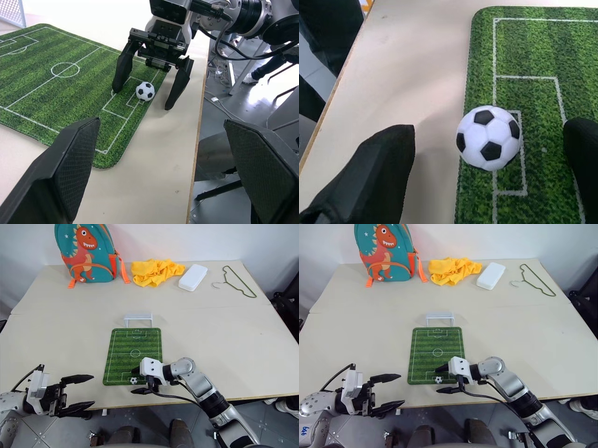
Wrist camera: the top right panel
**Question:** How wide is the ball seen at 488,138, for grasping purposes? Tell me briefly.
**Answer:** The true width of the ball seen at 488,138 is 2.1 cm.

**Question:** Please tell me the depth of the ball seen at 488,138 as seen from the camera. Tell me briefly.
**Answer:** The ball seen at 488,138 sits 8.6 cm from the camera.

